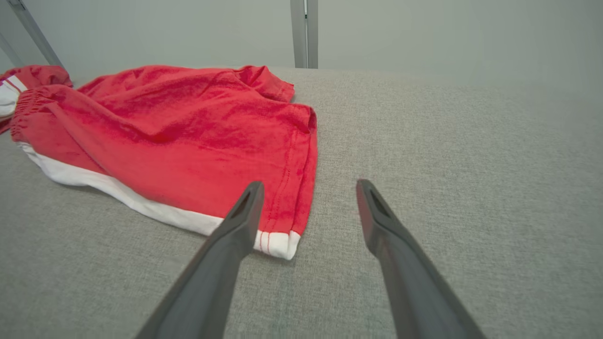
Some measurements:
farthest of the surface at [491, 119] and the surface at [311, 201] ... surface at [491, 119]
which nearer the surface at [493, 316] or the surface at [257, 20] ... surface at [493, 316]
closer: the surface at [467, 293] or the surface at [115, 39] ... surface at [467, 293]
depth reading for the surface at [370, 88] (m) ... 0.320
point-to-point distance the surface at [257, 20]–the surface at [115, 39] (m) ... 0.537
3D distance between the surface at [311, 201] and the surface at [491, 119] (m) ... 0.233
d(the surface at [493, 316], the surface at [370, 88]) (m) ... 0.275
